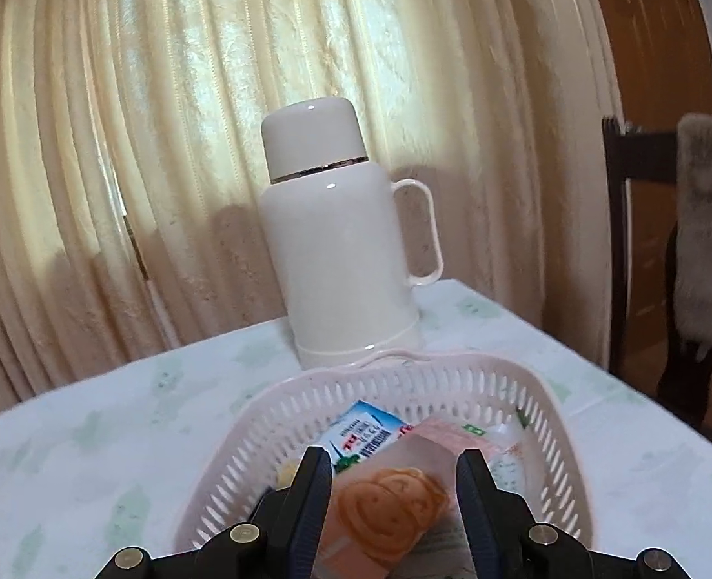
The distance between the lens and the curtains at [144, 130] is 28 inches.
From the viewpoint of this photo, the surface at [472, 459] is 4 inches away.
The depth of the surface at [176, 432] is 13 inches.
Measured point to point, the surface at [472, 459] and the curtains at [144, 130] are 35 inches apart.
